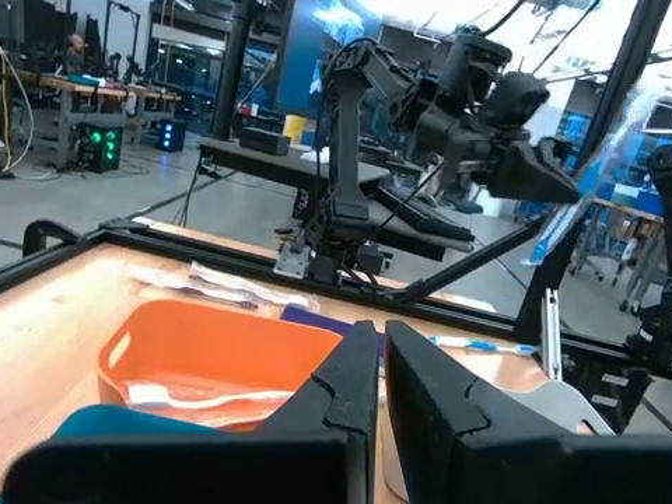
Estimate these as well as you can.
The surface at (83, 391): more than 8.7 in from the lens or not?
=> Yes
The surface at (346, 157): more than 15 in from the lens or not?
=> Yes
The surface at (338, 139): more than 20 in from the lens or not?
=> Yes
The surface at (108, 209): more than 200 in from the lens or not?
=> No
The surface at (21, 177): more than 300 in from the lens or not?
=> No
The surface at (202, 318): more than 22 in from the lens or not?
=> No
